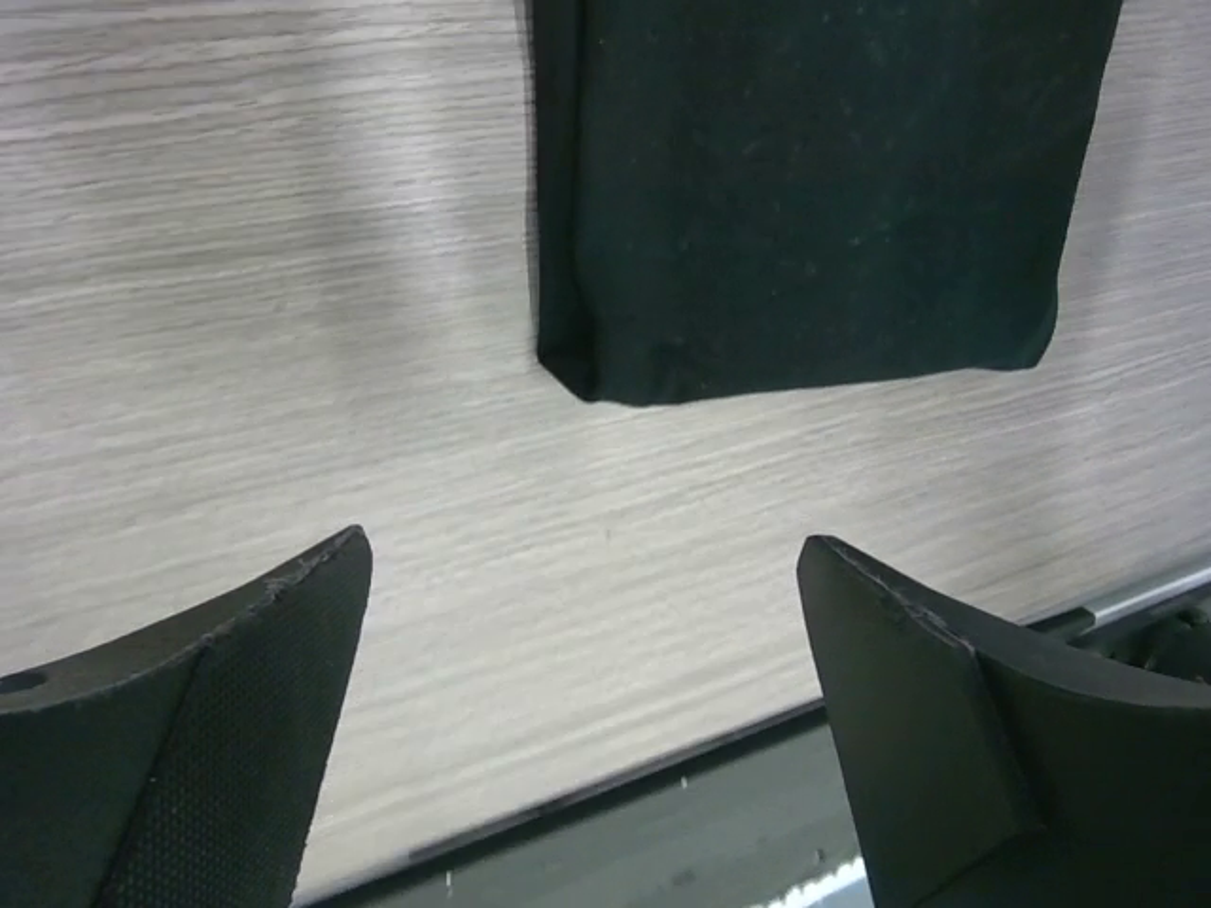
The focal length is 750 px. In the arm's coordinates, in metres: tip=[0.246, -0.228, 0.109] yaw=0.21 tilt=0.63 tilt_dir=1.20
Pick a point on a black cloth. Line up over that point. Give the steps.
Black cloth: pixel (818, 193)
Going straight down, the gripper lands at: (478, 417)
Offset right in the image ≈ 0.105 m
Offset up in the image ≈ 0.066 m
Image right, in the arm's axes = (cos(yaw), sin(yaw)) = (cos(0.21), sin(0.21)) = (0.978, 0.208)
Image up, in the arm's axes = (-sin(yaw), cos(yaw)) = (-0.208, 0.978)
Move = offset right · image right + offset up · image up = 0.105 · (0.978, 0.208) + 0.066 · (-0.208, 0.978) = (0.089, 0.086) m
Target = tip + move = (0.246, -0.228) + (0.089, 0.086) = (0.335, -0.142) m
Distance to move = √(0.089² + 0.086²) = 0.124 m
Lined up to begin with (within 0.02 m)? 0.124 ≥ 0.02, so no
